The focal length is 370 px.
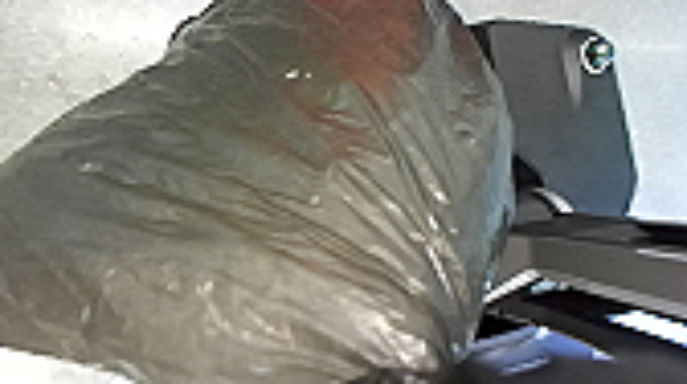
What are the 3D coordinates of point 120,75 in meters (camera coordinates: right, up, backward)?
(-0.395, 0.206, -0.657)

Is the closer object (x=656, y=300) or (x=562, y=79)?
(x=656, y=300)

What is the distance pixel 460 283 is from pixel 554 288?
0.23 m

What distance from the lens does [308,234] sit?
0.419 feet

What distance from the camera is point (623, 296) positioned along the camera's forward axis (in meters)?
0.26

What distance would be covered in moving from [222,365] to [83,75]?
711mm

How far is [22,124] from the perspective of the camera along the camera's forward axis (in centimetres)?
61.4

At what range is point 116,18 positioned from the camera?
2.157 feet

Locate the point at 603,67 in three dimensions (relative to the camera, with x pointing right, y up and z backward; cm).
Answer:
(38.4, 18.4, -54.9)

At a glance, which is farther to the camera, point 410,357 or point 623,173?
point 623,173

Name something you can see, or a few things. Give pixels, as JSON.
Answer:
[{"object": "trash bag", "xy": [267, 194]}]

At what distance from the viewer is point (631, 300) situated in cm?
25.4

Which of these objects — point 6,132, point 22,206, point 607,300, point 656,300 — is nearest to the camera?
point 22,206

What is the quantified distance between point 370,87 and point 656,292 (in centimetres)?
23.7

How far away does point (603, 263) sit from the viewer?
0.27m

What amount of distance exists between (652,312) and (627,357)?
4.1cm

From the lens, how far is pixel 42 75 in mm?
622

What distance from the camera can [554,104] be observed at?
1.709 ft
